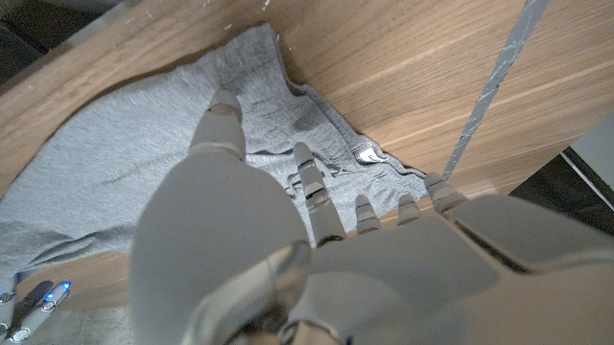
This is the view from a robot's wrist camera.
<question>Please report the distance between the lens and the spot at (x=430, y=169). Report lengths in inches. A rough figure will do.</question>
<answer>It's about 14 in away.</answer>
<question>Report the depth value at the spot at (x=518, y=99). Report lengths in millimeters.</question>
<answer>246 mm or so.</answer>
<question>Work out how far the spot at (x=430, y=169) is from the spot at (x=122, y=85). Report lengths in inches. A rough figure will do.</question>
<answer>Close to 15 in.</answer>
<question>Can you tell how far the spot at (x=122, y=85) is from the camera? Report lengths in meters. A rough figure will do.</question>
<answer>Roughly 0.15 m from the viewpoint.</answer>
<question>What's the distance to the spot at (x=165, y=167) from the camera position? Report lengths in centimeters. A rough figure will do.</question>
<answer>About 20 cm from the camera.</answer>
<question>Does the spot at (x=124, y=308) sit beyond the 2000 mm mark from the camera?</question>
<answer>No.</answer>
